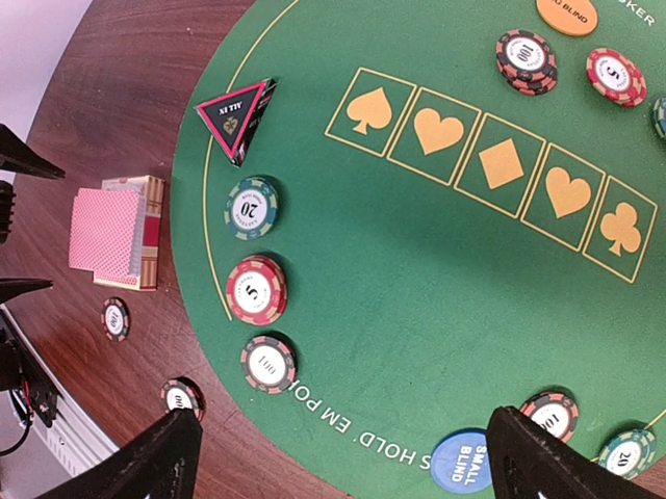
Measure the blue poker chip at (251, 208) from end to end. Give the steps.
Physical size ≈ 4.2 cm
Endpoints: (251, 177), (251, 239)
Size in the image = 239 - 177 = 62 px
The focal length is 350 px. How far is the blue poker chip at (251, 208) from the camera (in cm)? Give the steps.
Distance = focal length · physical size / size in the image = 350 · 4.2 / 62 = 23.7 cm
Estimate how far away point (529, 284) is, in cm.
18.7
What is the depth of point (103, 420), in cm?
27.7
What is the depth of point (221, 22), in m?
0.264
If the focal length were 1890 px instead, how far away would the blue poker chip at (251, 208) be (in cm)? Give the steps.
Distance = focal length · physical size / size in the image = 1890 · 4.2 / 62 = 128.0 cm
